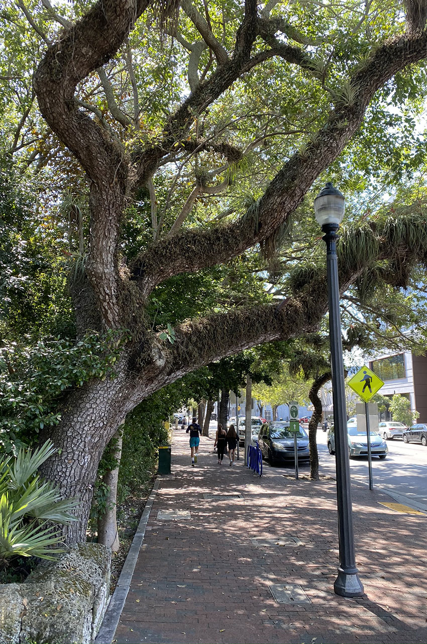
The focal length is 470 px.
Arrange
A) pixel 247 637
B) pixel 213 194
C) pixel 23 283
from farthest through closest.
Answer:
1. pixel 213 194
2. pixel 23 283
3. pixel 247 637

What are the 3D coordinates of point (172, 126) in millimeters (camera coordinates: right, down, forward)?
(-654, -3080, 7434)

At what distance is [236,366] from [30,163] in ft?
31.0

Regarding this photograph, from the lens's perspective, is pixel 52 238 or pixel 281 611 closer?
pixel 281 611

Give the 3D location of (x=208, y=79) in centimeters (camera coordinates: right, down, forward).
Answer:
(-8, -401, 781)

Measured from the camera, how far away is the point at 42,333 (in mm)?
8109

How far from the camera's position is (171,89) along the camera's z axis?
30.8 feet

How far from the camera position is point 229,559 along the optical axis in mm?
6547

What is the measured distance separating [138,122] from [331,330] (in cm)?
543

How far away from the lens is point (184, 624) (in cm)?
443

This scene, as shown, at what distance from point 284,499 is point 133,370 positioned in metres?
7.03

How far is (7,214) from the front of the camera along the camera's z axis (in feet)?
28.0

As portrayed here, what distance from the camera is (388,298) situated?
475 inches

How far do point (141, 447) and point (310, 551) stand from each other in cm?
456

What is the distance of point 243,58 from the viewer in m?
7.38

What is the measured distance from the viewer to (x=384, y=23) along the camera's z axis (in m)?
8.75

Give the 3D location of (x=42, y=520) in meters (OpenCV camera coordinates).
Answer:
(-1.71, 1.99, 4.71)

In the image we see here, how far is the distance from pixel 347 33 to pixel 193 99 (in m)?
3.09

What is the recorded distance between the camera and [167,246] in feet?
20.2

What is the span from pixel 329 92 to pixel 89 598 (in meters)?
7.82

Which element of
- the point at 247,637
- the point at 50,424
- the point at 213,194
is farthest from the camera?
the point at 213,194

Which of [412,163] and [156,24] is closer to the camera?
[156,24]

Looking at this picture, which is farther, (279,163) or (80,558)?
(279,163)
